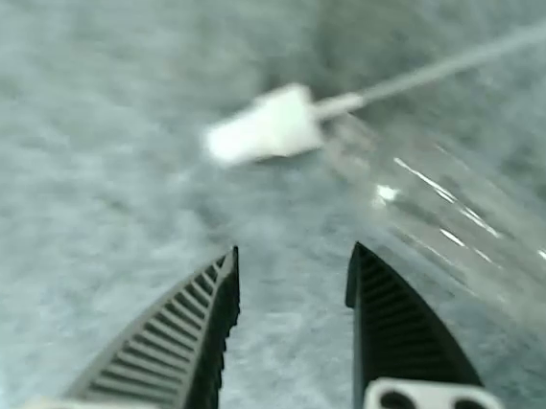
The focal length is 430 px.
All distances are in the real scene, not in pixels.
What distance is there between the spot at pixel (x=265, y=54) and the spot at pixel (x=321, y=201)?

5.7 cm

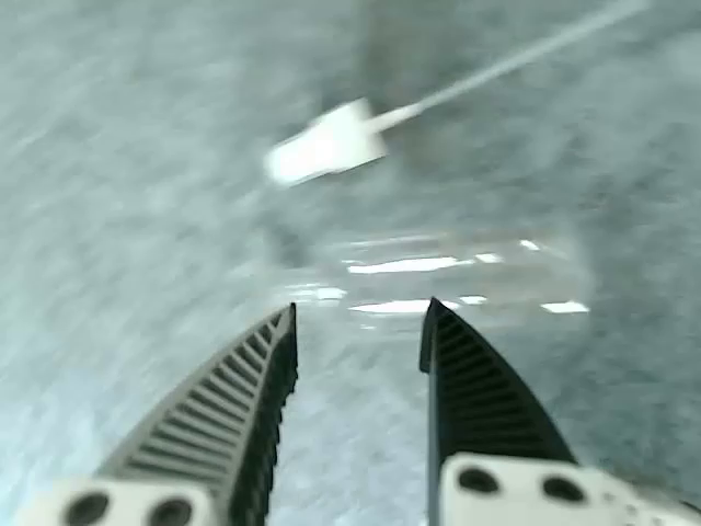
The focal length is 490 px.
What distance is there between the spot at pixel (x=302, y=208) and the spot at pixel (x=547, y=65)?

10.1 cm

